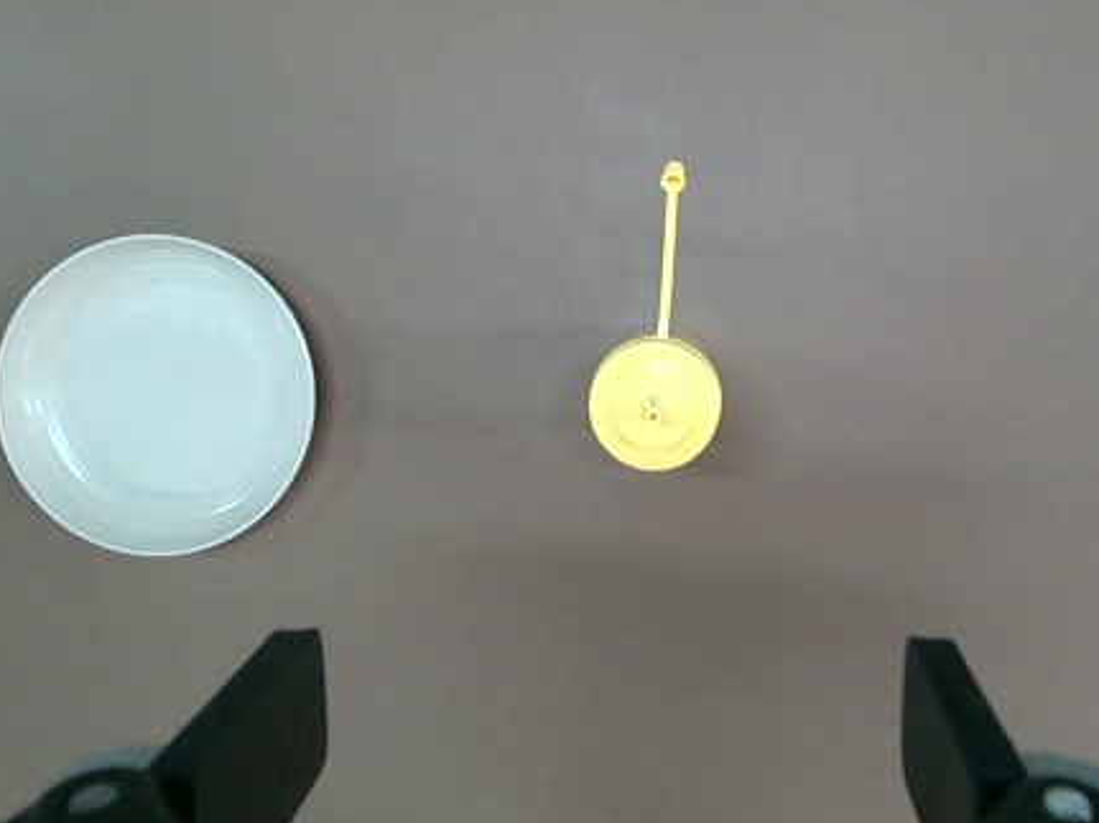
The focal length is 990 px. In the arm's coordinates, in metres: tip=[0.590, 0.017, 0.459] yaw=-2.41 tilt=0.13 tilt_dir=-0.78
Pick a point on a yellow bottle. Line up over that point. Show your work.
Yellow bottle: pixel (651, 403)
Where the gripper would land: (663, 439)
Error right in the image: about -0.005 m
Error up in the image: about 0.017 m
Image right, in the arm's axes = (cos(yaw), sin(yaw)) = (cos(-2.41), sin(-2.41)) = (-0.744, -0.668)
Image up, in the arm's axes = (-sin(yaw), cos(yaw)) = (0.668, -0.744)
Move = error right * image right + error up * image up = -0.005 * (-0.744, -0.668) + 0.017 * (0.668, -0.744) = (0.015, -0.009) m
Goal = tip + move = (0.590, 0.017) + (0.015, -0.009) = (0.605, 0.008) m
Length of the move = sqrt(0.015^2 + (-0.009)^2) = 0.017 m
Lined up before the move (within 0.02 m)? 0.017 < 0.02, so yes
